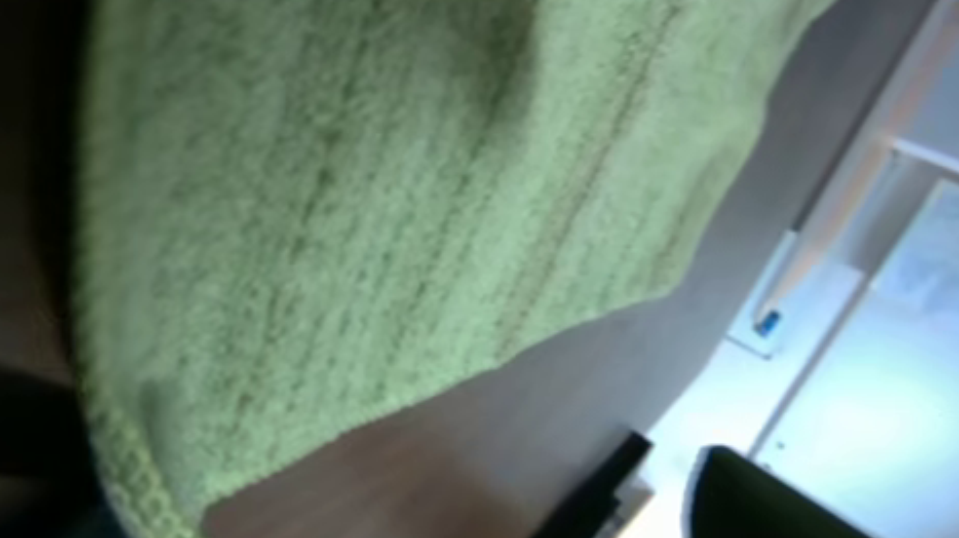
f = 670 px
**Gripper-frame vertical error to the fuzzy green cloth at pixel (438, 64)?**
up by 5.3 centimeters

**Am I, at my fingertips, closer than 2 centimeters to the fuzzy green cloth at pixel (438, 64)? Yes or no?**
no

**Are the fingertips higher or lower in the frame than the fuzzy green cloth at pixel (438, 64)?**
lower

